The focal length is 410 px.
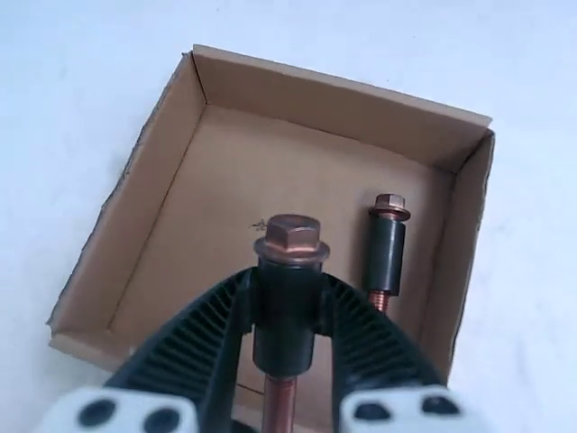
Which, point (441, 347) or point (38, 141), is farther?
point (38, 141)

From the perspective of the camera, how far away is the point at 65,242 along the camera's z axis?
22.3 centimetres

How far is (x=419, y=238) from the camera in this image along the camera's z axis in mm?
211

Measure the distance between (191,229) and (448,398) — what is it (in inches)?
6.54

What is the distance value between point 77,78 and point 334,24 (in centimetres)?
16.5

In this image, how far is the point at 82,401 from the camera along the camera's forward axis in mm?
71

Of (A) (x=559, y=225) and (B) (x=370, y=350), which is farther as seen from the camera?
(A) (x=559, y=225)

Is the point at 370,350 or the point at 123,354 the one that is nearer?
the point at 370,350

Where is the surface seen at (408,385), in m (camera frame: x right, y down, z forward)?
(0.021, 0.033, 0.079)

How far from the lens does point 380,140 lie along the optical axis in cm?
21.9

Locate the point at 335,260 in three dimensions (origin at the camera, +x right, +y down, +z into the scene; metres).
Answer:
(0.019, 0.022, 0.208)

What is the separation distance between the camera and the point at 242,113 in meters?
0.23

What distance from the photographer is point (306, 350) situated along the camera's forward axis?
119mm

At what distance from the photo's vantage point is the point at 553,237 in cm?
20.8

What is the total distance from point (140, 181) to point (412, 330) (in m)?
0.15

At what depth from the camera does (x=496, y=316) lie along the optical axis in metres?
0.20

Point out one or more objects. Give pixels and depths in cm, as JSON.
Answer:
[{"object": "cardboard box", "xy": [334, 96], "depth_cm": 20.0}]

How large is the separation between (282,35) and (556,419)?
253 millimetres
